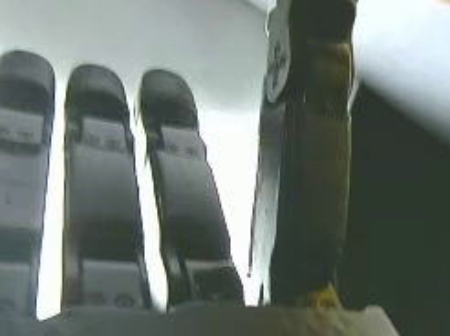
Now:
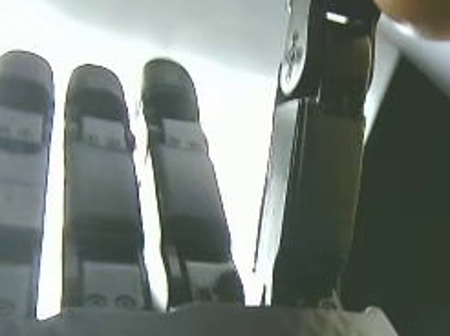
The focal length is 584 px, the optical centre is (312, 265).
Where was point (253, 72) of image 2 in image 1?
[212, 109]
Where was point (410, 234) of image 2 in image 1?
[383, 253]
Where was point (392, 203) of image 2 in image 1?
[363, 224]
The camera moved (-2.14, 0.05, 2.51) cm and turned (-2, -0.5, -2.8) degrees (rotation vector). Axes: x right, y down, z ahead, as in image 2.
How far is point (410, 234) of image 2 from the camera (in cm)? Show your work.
Same point in image 1: (383, 253)
Lens distortion: small
Corrected for the turn = (383, 253) rotated by (2, 0.5, 2.8) degrees = (389, 236)
Shift in x = 389 - 410 = -21 px
Pixels from centre = 389 - 312 = 77 px
Depth = (focal length * move right - pixels from centre * move ahead) / shift = (584 * (-2.14) - 77 * 2.51) / (-21) = (-1249.76 - 193.27) / (-21) = -1443.03 / (-21) = 68.7 cm
